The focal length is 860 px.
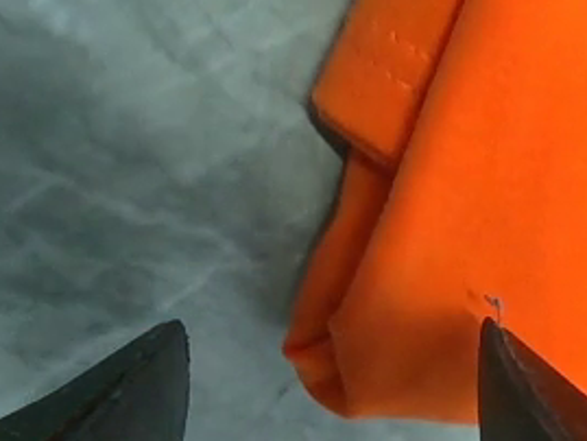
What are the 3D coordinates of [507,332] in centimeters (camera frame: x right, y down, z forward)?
(3.6, 1.9, 14.2)

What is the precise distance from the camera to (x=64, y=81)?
0.451ft

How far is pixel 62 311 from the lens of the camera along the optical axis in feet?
0.498

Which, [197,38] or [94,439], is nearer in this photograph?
[94,439]

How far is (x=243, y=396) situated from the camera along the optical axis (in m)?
0.173

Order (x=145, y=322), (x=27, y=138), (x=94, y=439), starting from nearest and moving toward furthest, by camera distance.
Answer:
(x=94, y=439) → (x=27, y=138) → (x=145, y=322)

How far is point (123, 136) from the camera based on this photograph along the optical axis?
0.144 m

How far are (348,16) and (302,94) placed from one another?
16 millimetres

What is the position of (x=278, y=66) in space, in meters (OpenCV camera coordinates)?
(-0.002, -0.027, 0.150)

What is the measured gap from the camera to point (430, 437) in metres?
0.199

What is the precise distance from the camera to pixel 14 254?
0.145m

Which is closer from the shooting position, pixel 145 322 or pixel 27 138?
pixel 27 138

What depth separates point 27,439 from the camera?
9.6 centimetres

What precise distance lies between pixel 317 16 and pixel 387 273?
0.151 ft

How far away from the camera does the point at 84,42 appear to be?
13.6 centimetres

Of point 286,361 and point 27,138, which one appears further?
point 286,361

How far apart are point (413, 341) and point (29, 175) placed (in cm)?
7.0

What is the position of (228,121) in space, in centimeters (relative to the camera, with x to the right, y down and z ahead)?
(-1.1, -1.7, 15.0)

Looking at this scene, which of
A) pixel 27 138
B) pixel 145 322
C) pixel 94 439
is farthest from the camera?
pixel 145 322

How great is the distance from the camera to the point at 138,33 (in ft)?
0.456

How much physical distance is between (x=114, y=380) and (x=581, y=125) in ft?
0.286

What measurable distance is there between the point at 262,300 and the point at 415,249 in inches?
1.46

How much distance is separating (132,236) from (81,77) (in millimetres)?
29
